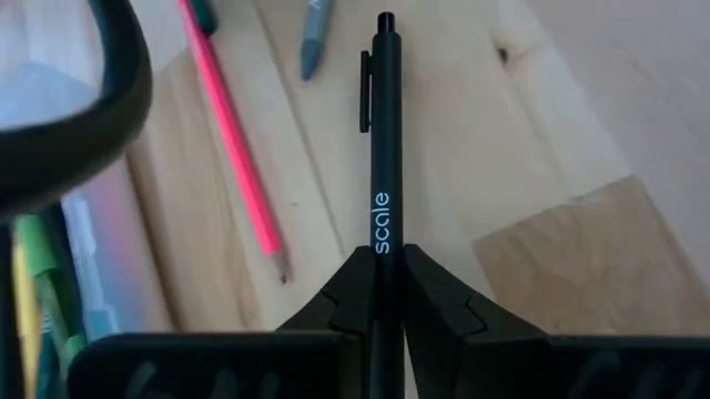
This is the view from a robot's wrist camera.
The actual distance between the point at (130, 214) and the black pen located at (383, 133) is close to 13.2 centimeters.
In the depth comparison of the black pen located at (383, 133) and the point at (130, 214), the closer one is the black pen located at (383, 133).
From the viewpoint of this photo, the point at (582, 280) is 9.4 centimeters away.
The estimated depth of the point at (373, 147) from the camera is 11.0 centimeters.
